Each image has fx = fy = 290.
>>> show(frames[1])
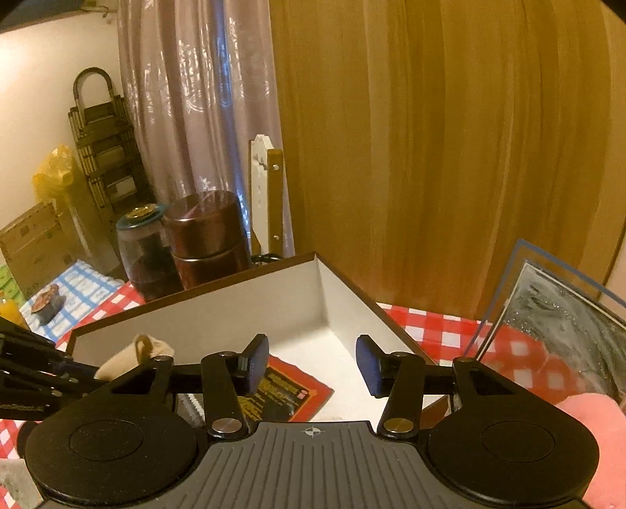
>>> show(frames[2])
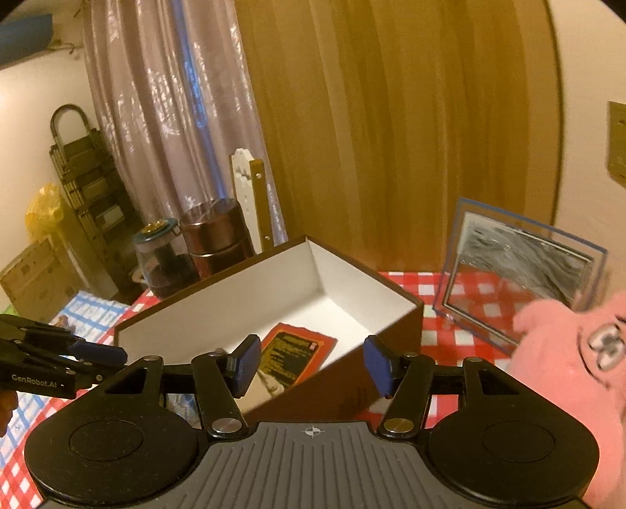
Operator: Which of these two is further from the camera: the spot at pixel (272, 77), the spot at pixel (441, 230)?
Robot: The spot at pixel (441, 230).
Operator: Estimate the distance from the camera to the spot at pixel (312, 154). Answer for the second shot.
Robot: Approx. 46.0cm.
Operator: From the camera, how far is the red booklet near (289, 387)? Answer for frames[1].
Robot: Approx. 32.6cm.
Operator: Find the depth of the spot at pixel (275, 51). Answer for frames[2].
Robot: Approx. 36.7cm.
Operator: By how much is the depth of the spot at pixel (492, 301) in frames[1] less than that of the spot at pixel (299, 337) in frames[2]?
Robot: 15.8cm.
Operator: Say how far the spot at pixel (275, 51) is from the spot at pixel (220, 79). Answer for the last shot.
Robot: Approx. 112.7cm.
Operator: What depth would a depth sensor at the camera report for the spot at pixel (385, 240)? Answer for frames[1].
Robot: Approx. 39.5cm.
